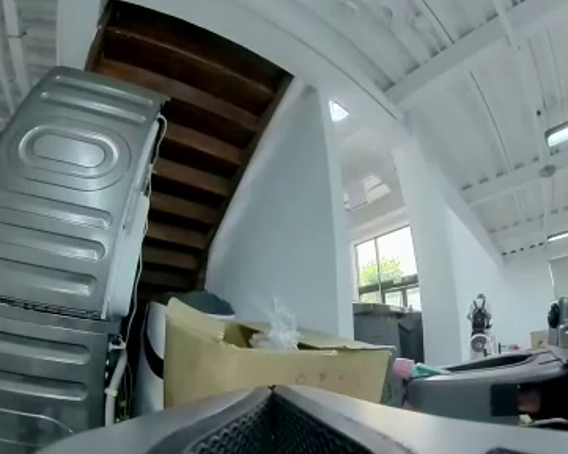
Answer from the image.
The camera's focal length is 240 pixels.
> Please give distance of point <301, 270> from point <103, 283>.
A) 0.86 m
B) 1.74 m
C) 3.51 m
A) 0.86 m
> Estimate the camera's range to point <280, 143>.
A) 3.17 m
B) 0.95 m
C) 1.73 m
C) 1.73 m
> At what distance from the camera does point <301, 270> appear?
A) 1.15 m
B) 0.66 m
A) 1.15 m
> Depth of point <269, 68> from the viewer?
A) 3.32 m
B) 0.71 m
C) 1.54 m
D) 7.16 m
C) 1.54 m
